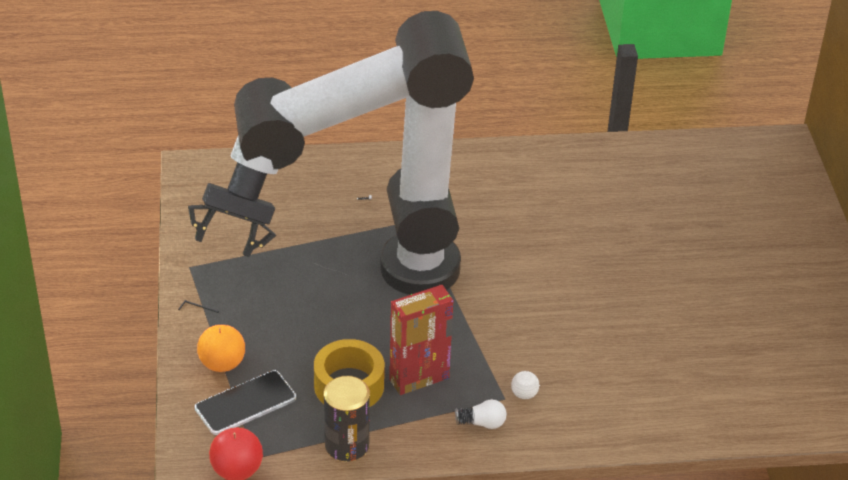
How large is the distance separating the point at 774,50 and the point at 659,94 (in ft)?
1.268

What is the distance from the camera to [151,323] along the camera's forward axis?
380.4 centimetres

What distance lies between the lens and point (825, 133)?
3073 mm

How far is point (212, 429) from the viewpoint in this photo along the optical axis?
258.2 centimetres

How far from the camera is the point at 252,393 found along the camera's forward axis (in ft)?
8.653

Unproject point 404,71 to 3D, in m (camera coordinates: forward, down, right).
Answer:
(2.539, -0.248, -0.029)

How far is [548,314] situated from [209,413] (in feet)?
1.889

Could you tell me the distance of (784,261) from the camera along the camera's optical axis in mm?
2902

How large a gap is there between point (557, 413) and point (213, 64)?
2.140m

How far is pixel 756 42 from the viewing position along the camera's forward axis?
464.2 cm

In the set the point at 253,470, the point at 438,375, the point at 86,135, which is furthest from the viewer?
the point at 86,135

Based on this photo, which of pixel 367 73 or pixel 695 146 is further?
pixel 695 146

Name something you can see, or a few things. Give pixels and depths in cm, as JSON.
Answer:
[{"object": "ball", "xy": [525, 385], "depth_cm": 262.8}, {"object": "phone", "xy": [245, 402], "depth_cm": 262.4}]

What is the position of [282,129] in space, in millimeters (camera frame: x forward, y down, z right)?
(2659, -170, -218)

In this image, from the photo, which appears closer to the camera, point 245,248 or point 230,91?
point 245,248

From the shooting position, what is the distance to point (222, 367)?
2647 millimetres

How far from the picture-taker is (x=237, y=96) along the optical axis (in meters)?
2.728

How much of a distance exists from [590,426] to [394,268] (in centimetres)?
42.8
